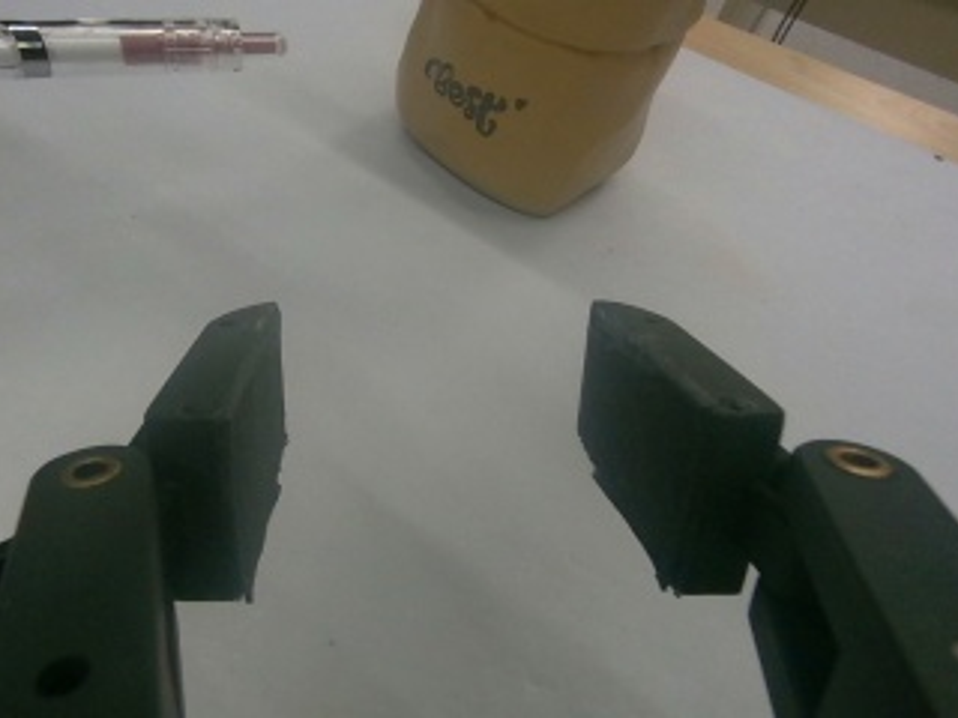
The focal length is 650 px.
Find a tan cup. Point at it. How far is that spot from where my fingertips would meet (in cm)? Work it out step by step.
Where the fingertips would meet: at (439, 396), depth ≈ 11.2 cm
Tan cup: at (528, 73), depth ≈ 18.0 cm
Forward = object depth - fingertip depth = 18.0 - 11.2 = 6.8 cm
Right of the fingertips ≈ 3.0 cm
Down from the fingertips ≈ -8.6 cm
Total distance = √(forward² + right² + down²) = √(6.8² + 3.0² + (-8.6)²) = 11.4 cm
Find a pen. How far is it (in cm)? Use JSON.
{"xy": [4, 49], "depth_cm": 13.7}
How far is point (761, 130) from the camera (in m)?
0.27
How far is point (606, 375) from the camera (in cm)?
9.5
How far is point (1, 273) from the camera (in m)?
0.18
